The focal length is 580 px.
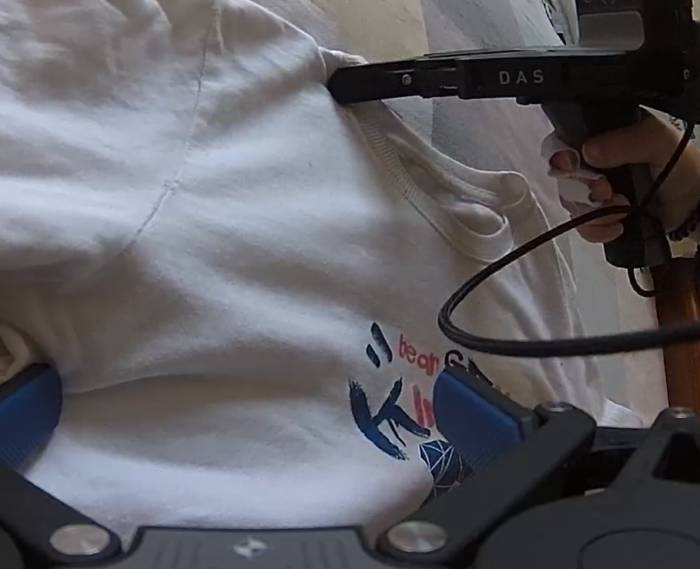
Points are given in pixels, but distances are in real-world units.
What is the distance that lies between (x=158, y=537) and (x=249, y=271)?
13.7cm

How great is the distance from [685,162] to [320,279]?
0.252m

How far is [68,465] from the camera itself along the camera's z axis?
0.125m

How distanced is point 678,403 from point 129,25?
941 millimetres

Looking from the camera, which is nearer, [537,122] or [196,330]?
[196,330]

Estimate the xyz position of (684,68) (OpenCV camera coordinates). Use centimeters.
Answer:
(18.6, -10.8, 25.6)

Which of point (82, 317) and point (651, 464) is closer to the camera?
point (651, 464)

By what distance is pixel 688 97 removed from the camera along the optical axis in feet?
0.870

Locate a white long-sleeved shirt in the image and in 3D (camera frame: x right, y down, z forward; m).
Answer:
(25, 86), at (-0.093, -0.057, 0.141)

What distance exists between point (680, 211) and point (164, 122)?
1.033ft

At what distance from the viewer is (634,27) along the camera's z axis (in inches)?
10.39

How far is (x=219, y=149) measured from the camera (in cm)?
19.8

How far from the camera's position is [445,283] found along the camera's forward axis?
29.6 centimetres

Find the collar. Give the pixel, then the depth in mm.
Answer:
(440, 202), 315 mm

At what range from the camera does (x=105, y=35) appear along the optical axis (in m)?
0.163

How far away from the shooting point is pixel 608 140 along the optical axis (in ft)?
0.955

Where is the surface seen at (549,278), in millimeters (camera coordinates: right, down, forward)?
(145, -2, 400)

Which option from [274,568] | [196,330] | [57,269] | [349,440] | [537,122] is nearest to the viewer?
[274,568]

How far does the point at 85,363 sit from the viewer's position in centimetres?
13.4
